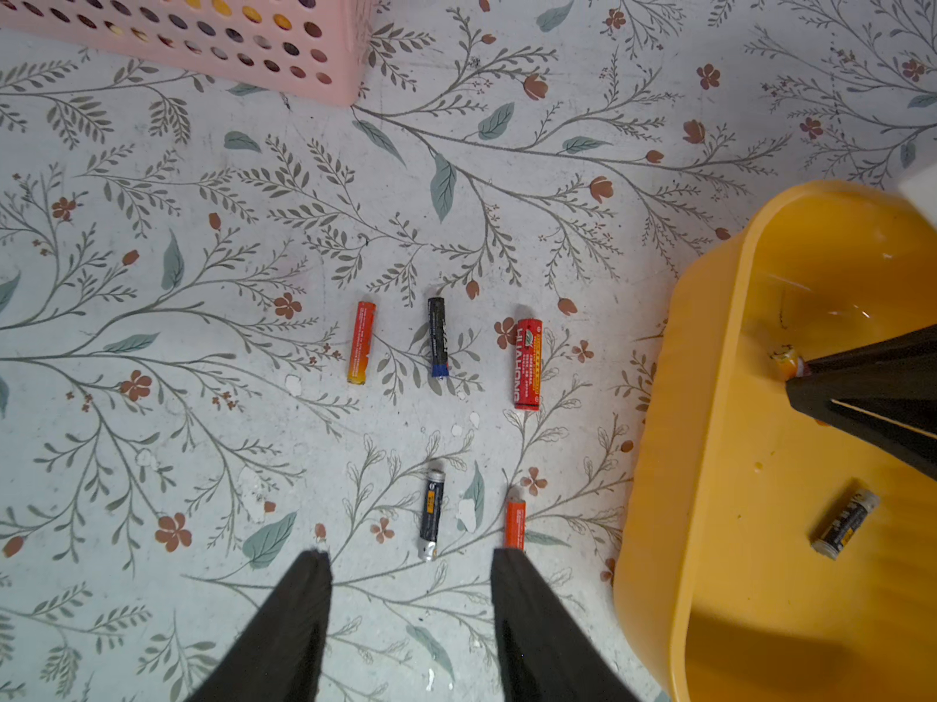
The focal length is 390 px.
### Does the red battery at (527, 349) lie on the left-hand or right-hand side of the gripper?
right

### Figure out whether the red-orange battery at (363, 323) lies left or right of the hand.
Left for the red-orange battery at (363, 323).

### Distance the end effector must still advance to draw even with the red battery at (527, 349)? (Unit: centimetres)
Approximately 13.3 cm.

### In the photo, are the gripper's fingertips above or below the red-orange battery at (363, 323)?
The gripper's fingertips appear below the red-orange battery at (363, 323) in the photo.

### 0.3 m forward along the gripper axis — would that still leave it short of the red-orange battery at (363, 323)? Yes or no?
No

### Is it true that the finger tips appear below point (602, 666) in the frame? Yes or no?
No.

